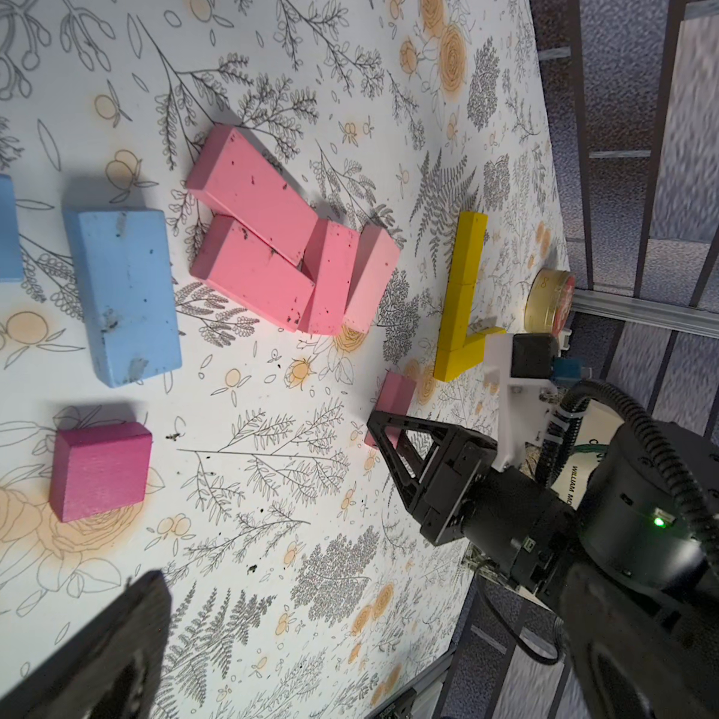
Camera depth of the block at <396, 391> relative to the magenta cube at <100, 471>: farther.
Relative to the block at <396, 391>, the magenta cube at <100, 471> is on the left in the image.
